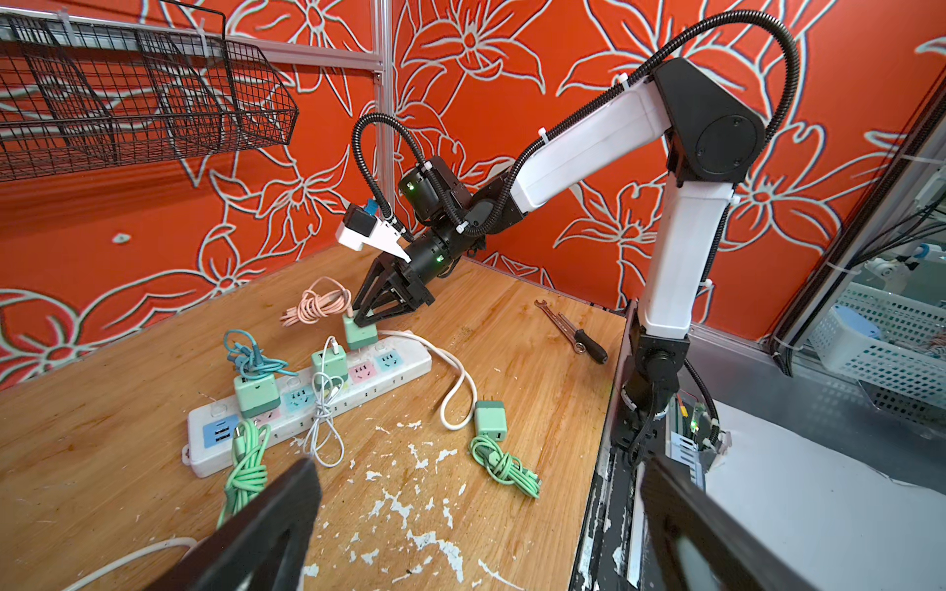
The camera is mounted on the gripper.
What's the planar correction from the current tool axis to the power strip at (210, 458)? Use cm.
Left: 29.8cm and down: 24.0cm.
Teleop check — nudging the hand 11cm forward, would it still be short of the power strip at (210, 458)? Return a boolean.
True
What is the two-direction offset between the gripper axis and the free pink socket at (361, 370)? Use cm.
Left: 17.2cm and down: 24.0cm.
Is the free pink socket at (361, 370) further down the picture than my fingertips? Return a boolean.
False.
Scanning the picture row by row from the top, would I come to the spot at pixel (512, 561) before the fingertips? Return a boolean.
False.
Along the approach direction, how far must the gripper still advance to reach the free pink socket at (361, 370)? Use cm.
~32.9cm.
